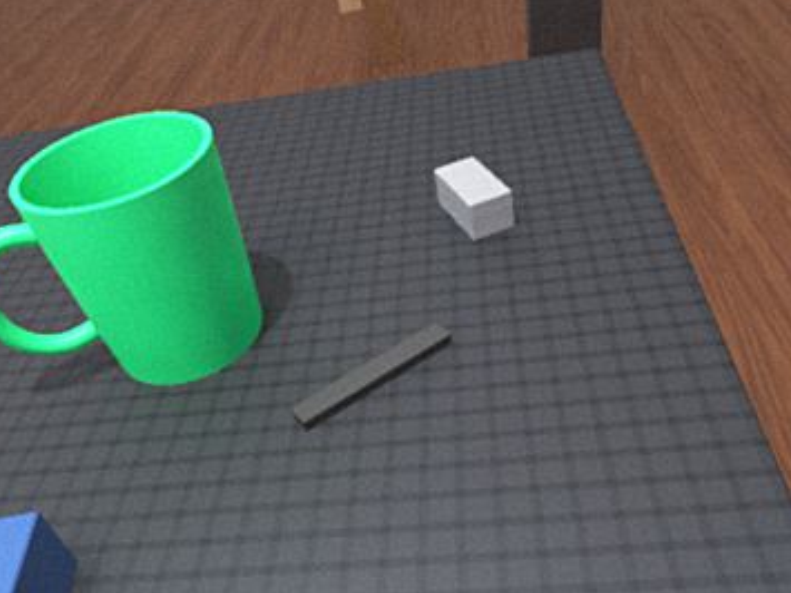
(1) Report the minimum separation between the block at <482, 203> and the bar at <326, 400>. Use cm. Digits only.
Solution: 7.8
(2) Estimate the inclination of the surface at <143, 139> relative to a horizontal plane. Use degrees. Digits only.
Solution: 88
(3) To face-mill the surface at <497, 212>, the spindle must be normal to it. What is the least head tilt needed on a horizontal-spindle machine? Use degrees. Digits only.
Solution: 0
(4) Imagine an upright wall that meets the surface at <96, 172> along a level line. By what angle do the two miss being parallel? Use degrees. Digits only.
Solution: 3
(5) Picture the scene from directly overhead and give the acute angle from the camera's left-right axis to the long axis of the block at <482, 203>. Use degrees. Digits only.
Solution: 69
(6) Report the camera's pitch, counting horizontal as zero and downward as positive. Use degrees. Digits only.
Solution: 37
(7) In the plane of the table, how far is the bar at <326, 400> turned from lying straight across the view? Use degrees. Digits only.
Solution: 35
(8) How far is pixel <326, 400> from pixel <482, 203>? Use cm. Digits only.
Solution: 14.8
